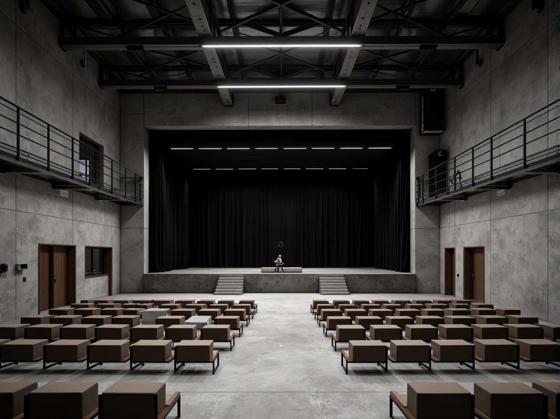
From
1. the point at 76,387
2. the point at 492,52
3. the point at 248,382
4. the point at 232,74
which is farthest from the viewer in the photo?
the point at 232,74

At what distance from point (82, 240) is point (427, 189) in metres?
15.8

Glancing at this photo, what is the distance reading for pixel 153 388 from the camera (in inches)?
168

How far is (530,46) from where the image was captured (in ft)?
41.1

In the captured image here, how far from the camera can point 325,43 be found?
40.1 feet

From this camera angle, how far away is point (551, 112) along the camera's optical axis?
37.1ft

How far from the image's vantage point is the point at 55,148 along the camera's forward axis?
14.1m

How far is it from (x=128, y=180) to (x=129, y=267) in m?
4.33

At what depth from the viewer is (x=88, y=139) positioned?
16.8 meters

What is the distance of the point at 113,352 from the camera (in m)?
6.64

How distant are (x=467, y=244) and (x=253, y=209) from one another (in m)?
16.0

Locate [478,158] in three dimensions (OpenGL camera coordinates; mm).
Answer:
(7902, 2035, -15695)

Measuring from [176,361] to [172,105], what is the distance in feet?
51.6

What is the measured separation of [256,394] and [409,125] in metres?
17.1

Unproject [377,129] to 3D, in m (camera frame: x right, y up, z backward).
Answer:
(5.03, 4.10, -20.28)

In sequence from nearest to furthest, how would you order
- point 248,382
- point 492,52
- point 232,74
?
point 248,382 → point 492,52 → point 232,74

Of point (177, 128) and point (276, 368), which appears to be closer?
point (276, 368)

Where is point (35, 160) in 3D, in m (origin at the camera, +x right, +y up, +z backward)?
(-7.81, 1.57, -12.61)

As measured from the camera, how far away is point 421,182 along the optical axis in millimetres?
19828

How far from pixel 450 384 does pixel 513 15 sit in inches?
548

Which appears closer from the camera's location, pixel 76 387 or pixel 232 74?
pixel 76 387

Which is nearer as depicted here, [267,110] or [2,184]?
[2,184]

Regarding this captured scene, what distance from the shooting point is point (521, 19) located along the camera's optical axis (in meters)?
13.0
